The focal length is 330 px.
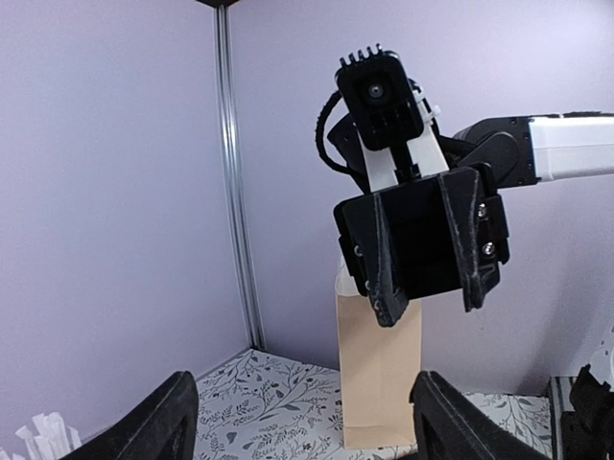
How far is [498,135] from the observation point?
0.218 meters

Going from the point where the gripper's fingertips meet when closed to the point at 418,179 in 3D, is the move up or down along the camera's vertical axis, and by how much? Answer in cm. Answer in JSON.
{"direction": "up", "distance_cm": 7.7}

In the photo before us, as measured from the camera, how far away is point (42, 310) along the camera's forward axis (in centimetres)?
42.3

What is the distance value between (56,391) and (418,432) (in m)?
0.628

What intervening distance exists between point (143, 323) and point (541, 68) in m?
0.897

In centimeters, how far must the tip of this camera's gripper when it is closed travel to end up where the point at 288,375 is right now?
64.0

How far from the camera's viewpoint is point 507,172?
0.713 feet

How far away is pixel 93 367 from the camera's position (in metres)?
0.488

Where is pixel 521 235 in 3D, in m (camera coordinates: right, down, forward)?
(0.381, 0.018, 0.490)

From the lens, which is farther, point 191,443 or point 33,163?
point 33,163

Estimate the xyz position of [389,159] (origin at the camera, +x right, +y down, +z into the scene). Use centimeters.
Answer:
(5.1, -3.9, 18.7)

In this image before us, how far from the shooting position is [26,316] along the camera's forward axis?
396 mm

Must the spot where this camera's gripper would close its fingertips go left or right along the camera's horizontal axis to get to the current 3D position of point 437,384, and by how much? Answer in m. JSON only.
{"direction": "right", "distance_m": 0.037}

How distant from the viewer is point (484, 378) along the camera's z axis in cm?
55.0

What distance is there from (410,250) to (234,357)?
70.9 centimetres

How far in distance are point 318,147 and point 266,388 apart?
1.806 ft

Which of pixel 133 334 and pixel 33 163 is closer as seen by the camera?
pixel 33 163

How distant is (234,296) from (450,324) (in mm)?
527

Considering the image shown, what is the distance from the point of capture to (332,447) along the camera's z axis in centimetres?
43.7

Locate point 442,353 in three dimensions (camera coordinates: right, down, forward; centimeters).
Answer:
(28.4, 26.3, 59.7)

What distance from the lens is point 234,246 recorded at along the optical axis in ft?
2.716

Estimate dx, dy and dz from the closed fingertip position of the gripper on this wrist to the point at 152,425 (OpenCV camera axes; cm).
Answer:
(-3.7, -0.4, -3.1)

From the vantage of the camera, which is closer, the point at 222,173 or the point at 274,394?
the point at 274,394

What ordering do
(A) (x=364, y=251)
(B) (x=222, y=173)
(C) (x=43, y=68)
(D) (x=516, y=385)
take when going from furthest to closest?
(B) (x=222, y=173), (D) (x=516, y=385), (C) (x=43, y=68), (A) (x=364, y=251)

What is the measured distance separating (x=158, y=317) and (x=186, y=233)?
0.198m

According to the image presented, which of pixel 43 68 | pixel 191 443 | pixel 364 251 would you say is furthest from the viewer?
pixel 43 68

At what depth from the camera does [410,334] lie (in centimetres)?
38.9
